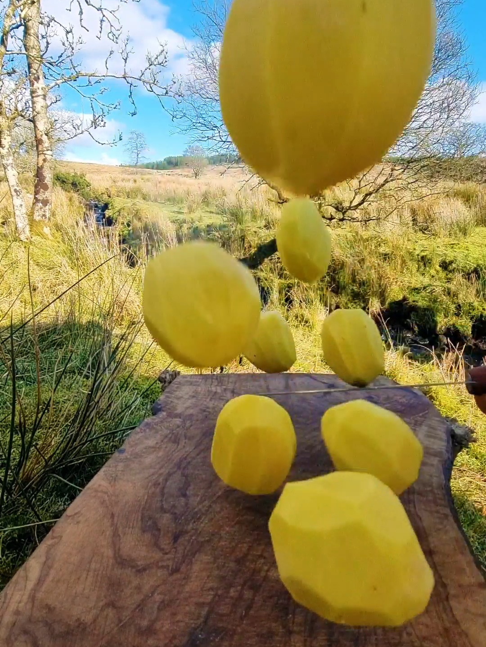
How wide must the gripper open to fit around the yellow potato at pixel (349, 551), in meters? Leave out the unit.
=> 0.062
